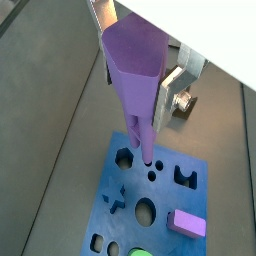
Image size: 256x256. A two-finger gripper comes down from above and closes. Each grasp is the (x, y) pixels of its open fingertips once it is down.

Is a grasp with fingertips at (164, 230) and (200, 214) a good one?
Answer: Yes

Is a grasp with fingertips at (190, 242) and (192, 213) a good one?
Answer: Yes

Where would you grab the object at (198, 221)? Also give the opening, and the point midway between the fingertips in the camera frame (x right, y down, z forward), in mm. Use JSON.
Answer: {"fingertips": [[182, 241], [184, 209]], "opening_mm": 43, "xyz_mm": [111, 135, 292]}

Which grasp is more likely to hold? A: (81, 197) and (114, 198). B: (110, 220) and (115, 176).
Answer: B

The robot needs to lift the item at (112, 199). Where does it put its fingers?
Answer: [[99, 202], [129, 190]]

